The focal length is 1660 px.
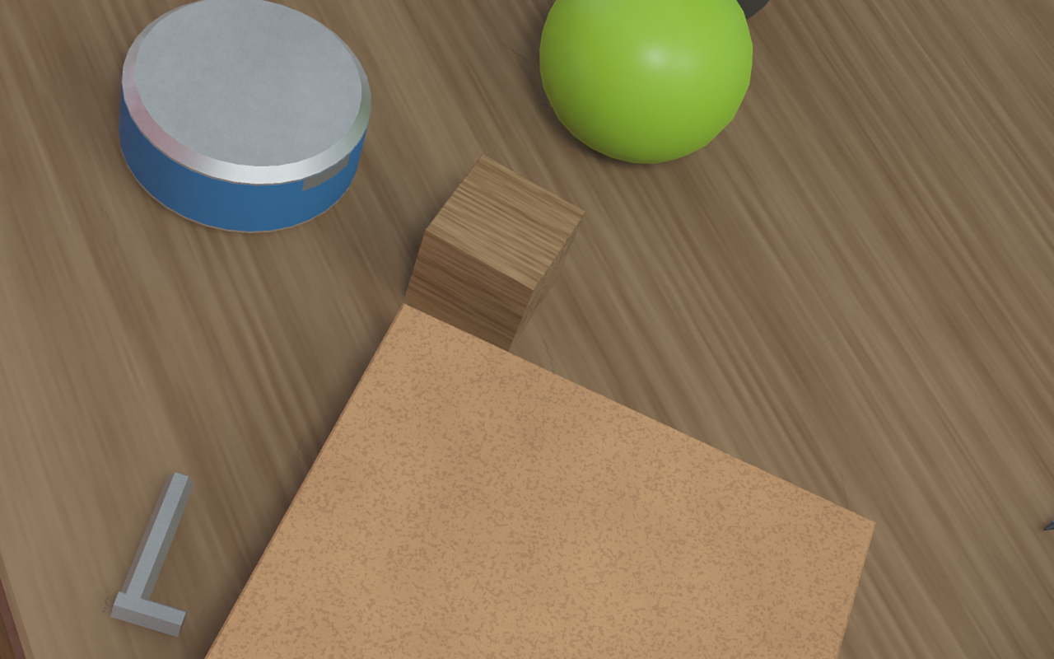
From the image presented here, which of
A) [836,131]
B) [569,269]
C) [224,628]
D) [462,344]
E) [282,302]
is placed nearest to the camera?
[224,628]

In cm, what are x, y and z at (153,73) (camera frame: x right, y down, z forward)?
(-12.6, -8.6, 55.8)

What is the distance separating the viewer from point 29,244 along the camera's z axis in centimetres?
55.0

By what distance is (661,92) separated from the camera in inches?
22.92

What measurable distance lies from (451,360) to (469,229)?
52 mm

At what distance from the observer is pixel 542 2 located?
67.3 cm

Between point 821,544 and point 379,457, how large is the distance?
0.138 meters

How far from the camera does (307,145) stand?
1.825ft

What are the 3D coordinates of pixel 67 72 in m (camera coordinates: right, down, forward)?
(-0.165, -0.092, 0.595)

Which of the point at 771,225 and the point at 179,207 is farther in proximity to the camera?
the point at 771,225

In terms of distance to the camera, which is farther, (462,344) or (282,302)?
(282,302)

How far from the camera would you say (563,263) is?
1.919 ft

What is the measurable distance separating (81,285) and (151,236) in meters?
0.031

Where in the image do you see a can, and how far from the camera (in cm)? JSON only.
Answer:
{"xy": [243, 114], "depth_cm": 55.7}

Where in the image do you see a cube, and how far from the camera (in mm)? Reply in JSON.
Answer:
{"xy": [492, 254], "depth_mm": 542}

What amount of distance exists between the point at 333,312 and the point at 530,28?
0.546 feet

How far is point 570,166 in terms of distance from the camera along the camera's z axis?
62.7 cm

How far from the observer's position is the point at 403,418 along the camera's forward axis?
499 millimetres

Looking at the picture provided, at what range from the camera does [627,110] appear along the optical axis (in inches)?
23.09
